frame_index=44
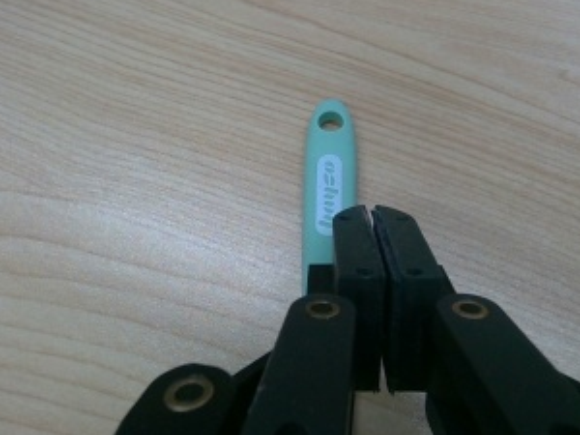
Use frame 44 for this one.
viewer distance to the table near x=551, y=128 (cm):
12.4
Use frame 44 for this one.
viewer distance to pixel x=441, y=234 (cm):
11.7
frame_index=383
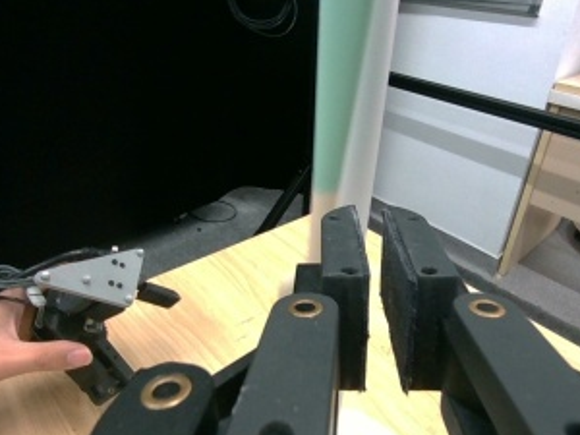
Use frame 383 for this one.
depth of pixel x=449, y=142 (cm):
159.0
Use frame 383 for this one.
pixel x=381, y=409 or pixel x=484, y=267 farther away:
pixel x=484, y=267
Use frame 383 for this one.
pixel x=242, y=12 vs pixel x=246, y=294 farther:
pixel x=242, y=12
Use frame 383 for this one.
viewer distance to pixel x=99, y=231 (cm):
163.8
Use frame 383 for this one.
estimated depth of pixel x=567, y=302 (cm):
147.4
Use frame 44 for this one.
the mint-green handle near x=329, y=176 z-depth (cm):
11.8
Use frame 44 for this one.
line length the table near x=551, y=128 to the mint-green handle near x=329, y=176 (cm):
7.3
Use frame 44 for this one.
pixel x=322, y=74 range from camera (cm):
14.0
